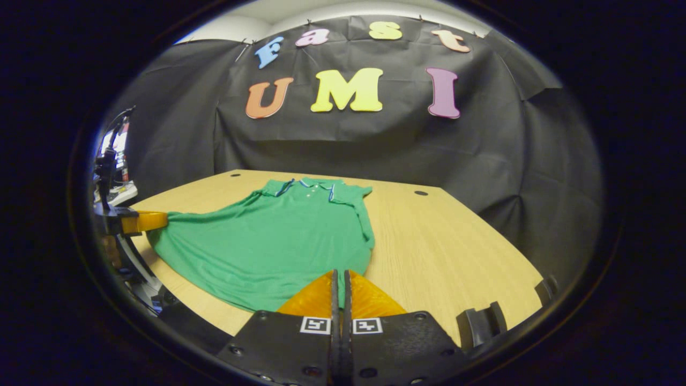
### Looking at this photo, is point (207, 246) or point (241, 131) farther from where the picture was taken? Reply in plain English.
It would be point (241, 131).

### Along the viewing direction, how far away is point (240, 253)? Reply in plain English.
Its depth is about 235 mm.

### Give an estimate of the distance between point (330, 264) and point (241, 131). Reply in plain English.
approx 1005 mm

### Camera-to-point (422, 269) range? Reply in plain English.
Close to 231 mm.

